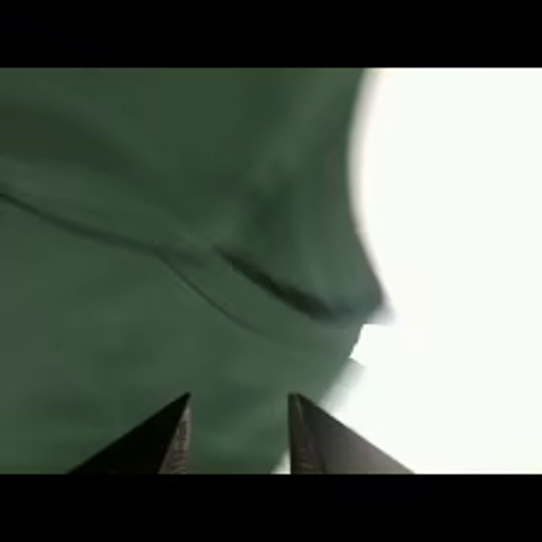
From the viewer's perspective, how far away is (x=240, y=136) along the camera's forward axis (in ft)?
0.785

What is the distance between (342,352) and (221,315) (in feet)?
0.233

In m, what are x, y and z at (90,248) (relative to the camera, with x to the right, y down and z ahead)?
(-0.073, -0.027, 0.279)

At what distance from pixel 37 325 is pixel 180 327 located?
80 mm

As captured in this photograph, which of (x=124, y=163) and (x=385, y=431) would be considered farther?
(x=385, y=431)

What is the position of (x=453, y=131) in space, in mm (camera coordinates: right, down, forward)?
(92, -71, 234)

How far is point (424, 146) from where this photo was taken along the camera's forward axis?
0.238m

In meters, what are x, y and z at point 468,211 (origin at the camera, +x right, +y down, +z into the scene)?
(0.107, -0.041, 0.255)

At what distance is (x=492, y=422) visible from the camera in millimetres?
337

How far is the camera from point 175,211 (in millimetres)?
264

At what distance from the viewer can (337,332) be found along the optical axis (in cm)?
30.2

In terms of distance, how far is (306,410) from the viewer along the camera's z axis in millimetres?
178

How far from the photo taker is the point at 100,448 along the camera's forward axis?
37.3 cm

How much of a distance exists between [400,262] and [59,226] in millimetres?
169

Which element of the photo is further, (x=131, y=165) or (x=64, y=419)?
(x=64, y=419)

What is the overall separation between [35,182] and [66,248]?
36mm

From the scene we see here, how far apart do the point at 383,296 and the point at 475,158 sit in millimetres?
80

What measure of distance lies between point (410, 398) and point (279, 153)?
0.171 m

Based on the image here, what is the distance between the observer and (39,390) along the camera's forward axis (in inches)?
13.36

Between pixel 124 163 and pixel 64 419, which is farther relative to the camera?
pixel 64 419

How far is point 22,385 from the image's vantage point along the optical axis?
0.338 meters
